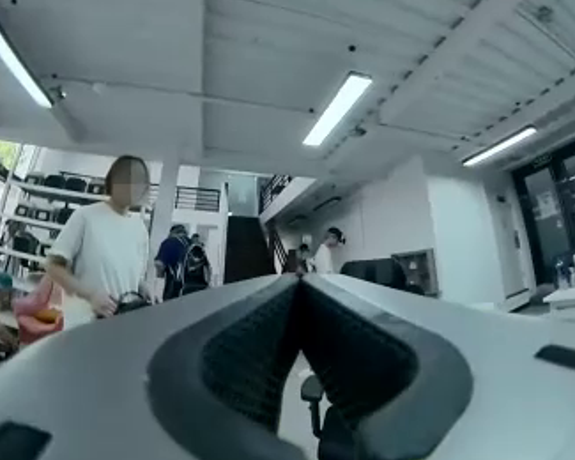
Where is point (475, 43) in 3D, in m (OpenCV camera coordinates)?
(1.491, -1.339, 1.454)

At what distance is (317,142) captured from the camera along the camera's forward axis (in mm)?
2756

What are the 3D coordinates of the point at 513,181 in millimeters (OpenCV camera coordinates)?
(4496, -666, 4346)

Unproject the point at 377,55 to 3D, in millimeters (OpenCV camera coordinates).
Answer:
(794, -1453, 1879)

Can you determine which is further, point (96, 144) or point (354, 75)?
point (96, 144)

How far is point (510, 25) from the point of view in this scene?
136.8cm

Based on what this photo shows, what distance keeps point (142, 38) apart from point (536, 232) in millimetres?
6621

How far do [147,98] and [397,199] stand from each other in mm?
3868

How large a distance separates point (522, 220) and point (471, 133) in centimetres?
243.3

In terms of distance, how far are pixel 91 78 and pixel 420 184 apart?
14.613 ft

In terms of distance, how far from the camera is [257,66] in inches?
80.82

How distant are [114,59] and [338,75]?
7.048ft

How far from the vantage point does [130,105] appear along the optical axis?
102.06 inches

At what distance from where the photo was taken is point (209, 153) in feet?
12.288

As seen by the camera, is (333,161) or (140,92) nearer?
(140,92)

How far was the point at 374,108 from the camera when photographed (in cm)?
271.3

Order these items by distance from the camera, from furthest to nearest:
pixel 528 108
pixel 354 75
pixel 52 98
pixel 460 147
pixel 460 147 → pixel 528 108 → pixel 52 98 → pixel 354 75

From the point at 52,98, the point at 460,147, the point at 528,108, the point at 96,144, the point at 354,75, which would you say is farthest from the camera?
the point at 460,147

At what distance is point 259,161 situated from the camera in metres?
3.947

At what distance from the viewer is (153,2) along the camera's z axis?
1.317 meters

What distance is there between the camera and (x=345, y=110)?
2116mm

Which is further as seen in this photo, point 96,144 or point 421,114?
point 96,144

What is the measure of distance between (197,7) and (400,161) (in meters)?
3.748
